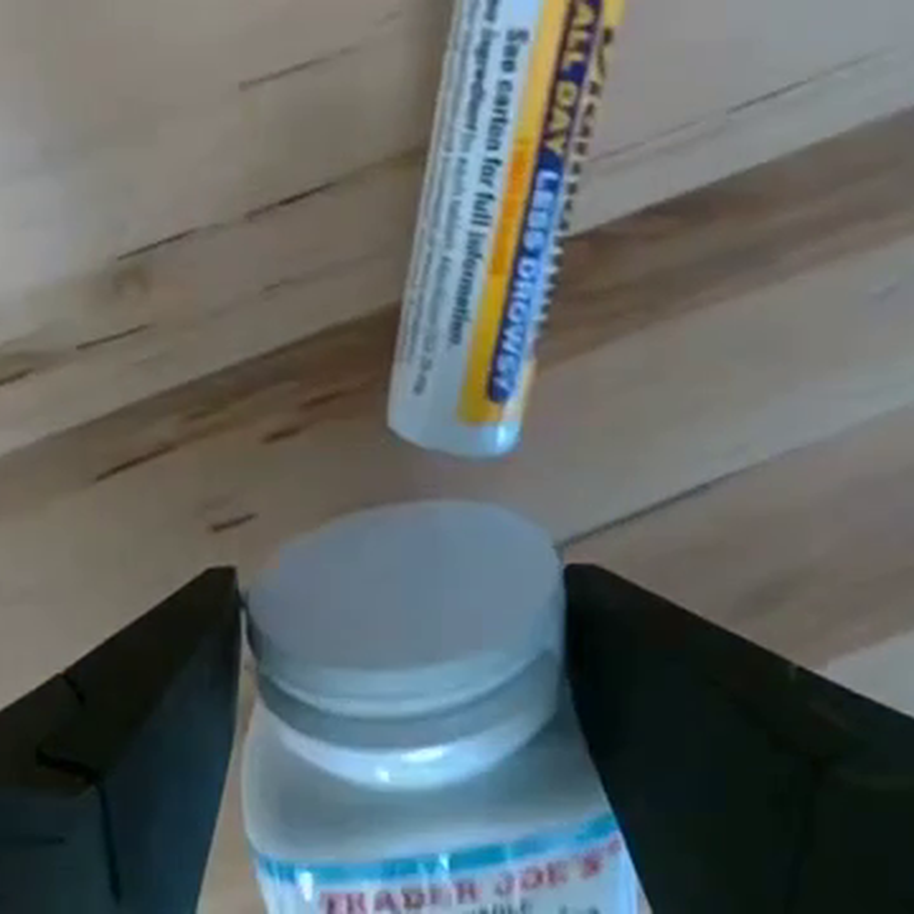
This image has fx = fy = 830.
Find the offset of the slim yellow-labelled tube seen at 496,229 from the fingertip point, expressed in the gripper frame. Roughly is fine.

1 centimetre right, then 5 centimetres up, then 0 centimetres back

Does the photo show a white-capped medicine bottle? Answer yes or no.

yes

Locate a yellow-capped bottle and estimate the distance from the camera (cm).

no yellow-capped bottle visible

